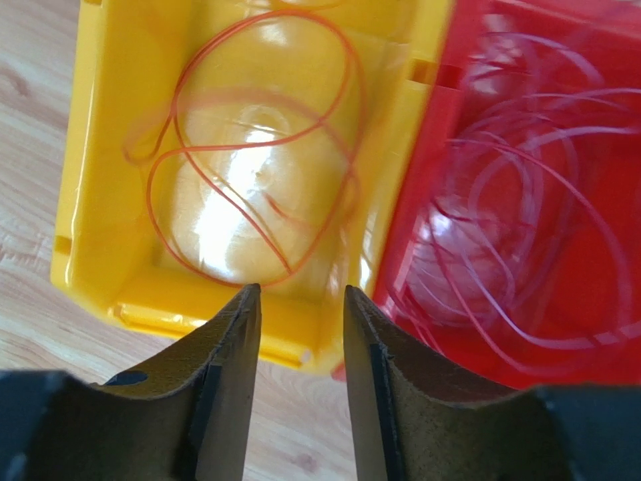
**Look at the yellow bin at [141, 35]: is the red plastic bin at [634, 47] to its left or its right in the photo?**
right

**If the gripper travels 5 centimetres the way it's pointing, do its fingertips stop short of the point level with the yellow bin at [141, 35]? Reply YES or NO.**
YES

